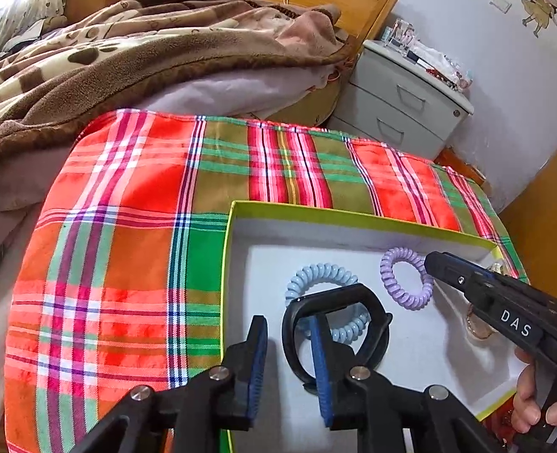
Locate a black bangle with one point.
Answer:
(334, 299)

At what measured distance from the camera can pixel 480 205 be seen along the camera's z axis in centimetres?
32.0

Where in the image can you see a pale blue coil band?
(321, 272)

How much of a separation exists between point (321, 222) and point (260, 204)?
0.140 ft

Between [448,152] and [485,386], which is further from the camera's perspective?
[448,152]

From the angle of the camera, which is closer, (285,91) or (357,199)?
(357,199)

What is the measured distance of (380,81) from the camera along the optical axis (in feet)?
2.28

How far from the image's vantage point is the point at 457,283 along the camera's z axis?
5.78 inches

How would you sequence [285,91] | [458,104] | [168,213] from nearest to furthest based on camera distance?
[168,213] → [285,91] → [458,104]

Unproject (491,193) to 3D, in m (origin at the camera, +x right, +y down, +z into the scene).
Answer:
(1.124, -0.216, 1.037)

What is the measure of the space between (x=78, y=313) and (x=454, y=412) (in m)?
0.18

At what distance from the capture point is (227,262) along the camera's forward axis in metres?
0.14

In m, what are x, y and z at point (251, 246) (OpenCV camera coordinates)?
(-0.017, 0.013, 0.168)

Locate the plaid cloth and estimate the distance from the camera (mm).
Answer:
[122, 240], 144 mm

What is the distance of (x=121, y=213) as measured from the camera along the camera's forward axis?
15.2 cm

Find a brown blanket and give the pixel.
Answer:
(101, 62)

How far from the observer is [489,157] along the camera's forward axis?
0.96 m

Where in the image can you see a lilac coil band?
(402, 280)

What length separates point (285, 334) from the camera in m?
0.12

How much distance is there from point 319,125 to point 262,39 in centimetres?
43.0

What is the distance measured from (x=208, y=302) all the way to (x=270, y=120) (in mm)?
512

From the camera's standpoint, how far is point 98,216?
0.478ft
